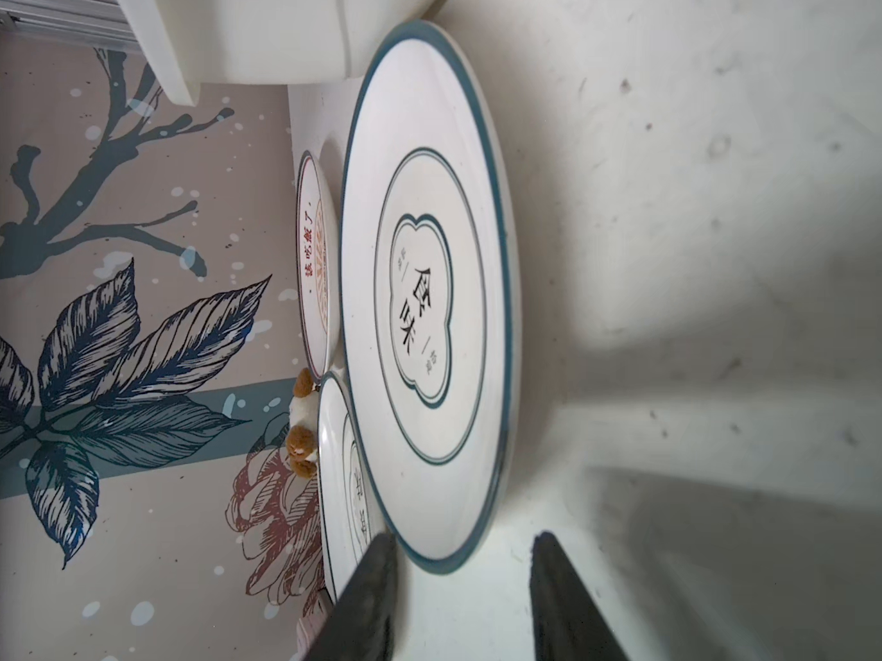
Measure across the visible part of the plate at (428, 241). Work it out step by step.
Actual size ≈ 15.4 cm
Edge pixels: (415, 22), (445, 572)
Size in the image = √((445 − 415)² + (572 − 22)²) = 551 px
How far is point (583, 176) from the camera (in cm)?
9.2
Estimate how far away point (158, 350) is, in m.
0.554
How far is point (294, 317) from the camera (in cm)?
62.9
